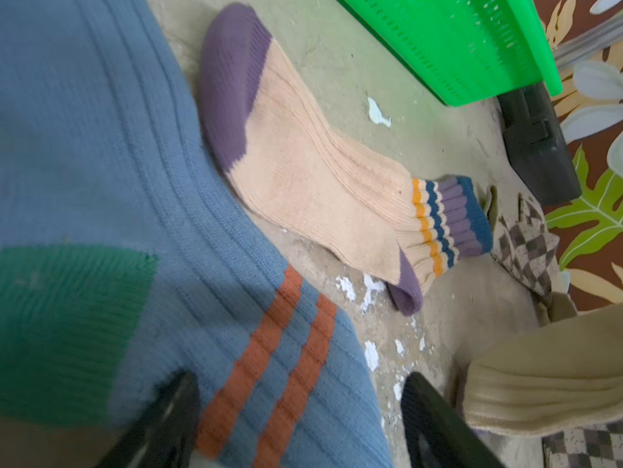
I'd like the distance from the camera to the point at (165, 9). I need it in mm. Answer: 125 millimetres
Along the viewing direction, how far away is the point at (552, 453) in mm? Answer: 298 millimetres
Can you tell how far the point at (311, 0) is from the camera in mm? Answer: 206 millimetres
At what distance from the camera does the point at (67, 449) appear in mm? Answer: 78 millimetres
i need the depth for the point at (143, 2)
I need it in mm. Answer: 105 millimetres
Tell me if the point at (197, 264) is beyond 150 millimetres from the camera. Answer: No
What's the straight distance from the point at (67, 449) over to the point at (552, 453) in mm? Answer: 384 millimetres
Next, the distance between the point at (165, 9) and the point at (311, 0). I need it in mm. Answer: 120 millimetres
